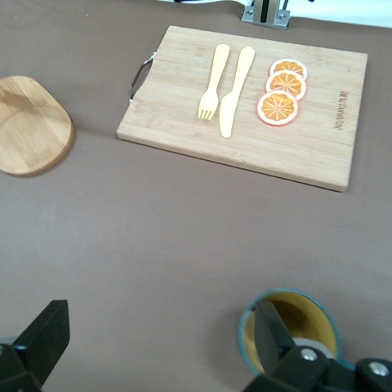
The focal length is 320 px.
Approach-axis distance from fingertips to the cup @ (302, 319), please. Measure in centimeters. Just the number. 12.8
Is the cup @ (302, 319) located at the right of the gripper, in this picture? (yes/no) yes
